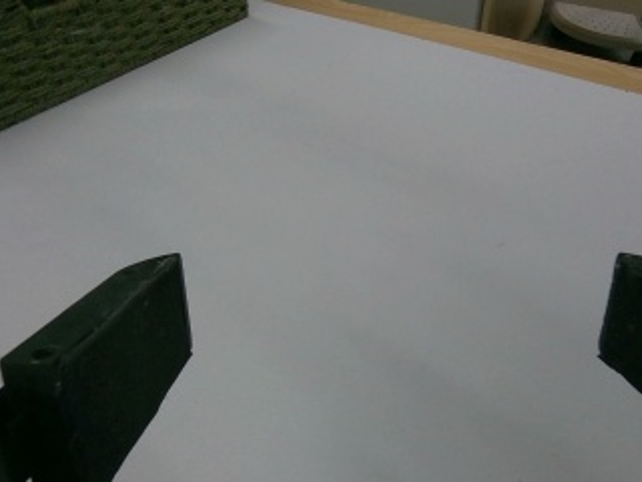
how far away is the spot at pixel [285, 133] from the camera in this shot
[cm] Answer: Looks like 35.0 centimetres.
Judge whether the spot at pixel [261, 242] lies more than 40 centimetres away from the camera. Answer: no
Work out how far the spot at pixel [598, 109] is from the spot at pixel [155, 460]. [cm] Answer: About 37.8 centimetres.
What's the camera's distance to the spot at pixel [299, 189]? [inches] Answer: Looks like 11.8 inches.
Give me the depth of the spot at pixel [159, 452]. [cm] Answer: Approximately 19.1 centimetres.
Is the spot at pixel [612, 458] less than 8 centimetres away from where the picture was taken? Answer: no
